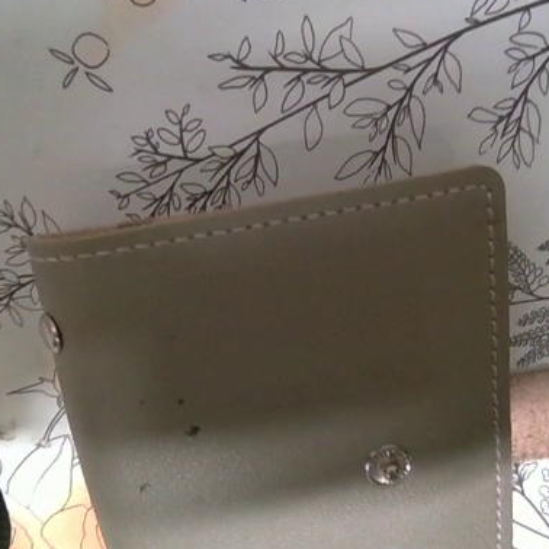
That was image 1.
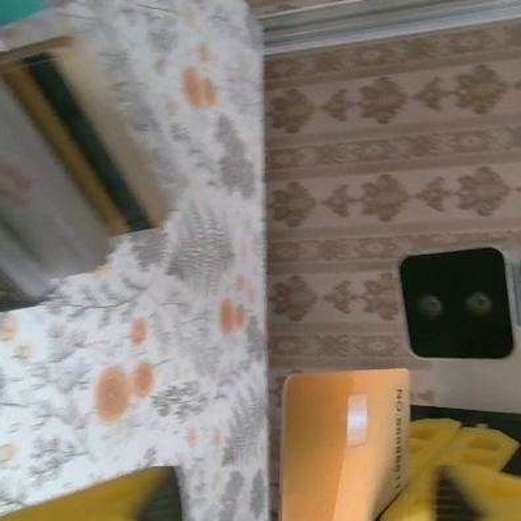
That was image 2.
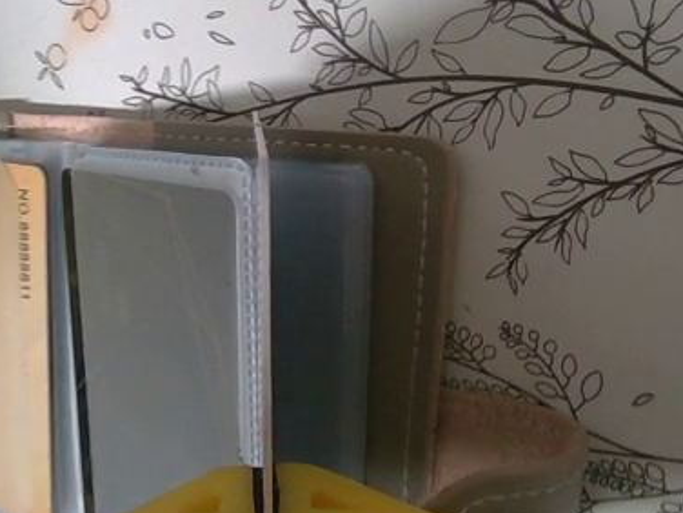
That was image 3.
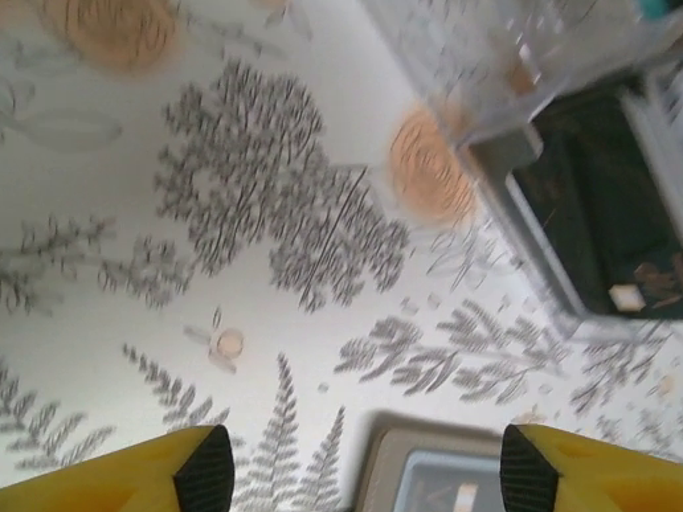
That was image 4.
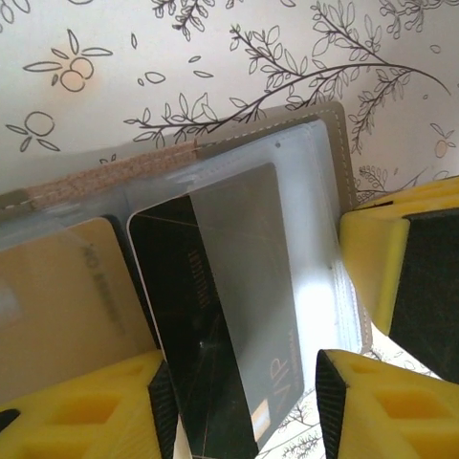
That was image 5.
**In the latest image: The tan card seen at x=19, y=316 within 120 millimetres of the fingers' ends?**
Yep

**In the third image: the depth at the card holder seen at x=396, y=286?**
115 millimetres

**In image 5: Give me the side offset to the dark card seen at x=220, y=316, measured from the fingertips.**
Left 8 millimetres

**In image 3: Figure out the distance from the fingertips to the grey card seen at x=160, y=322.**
45 millimetres

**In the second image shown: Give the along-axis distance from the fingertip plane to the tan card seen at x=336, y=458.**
8 millimetres

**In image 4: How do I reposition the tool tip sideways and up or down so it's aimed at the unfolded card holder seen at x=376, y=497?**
Right 5 millimetres; down 72 millimetres

